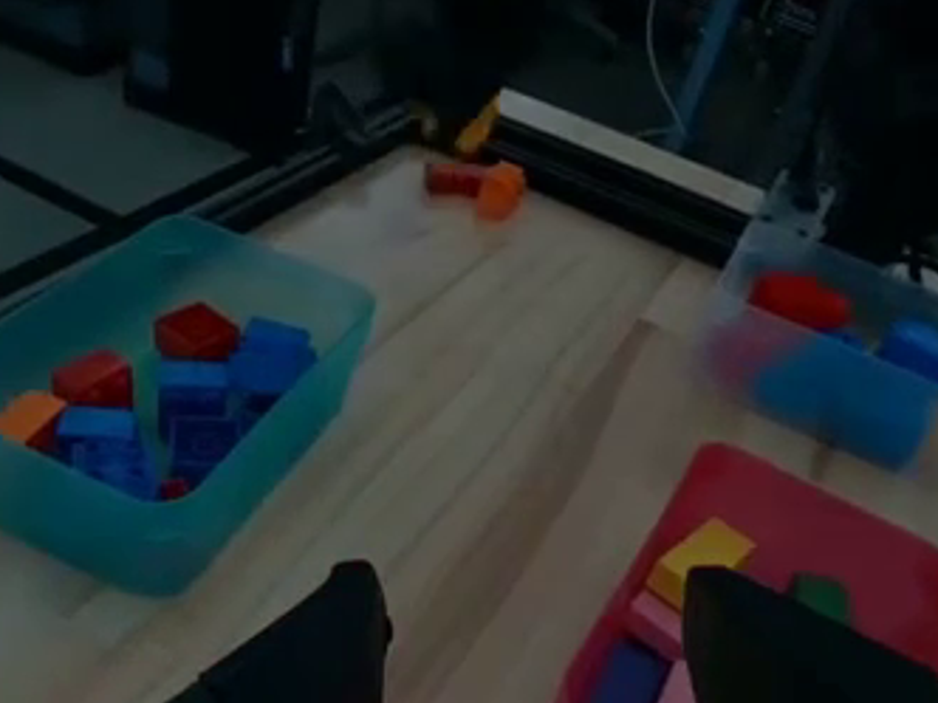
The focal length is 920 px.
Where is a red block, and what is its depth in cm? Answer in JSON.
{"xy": [193, 331], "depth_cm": 47.4}
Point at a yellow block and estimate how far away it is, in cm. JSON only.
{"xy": [716, 546], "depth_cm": 41.9}
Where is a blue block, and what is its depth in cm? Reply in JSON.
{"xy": [634, 673], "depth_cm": 37.6}
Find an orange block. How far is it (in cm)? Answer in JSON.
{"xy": [38, 407], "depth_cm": 40.0}
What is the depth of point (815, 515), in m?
0.42
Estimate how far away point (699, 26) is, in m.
3.38
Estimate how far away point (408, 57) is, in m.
0.52
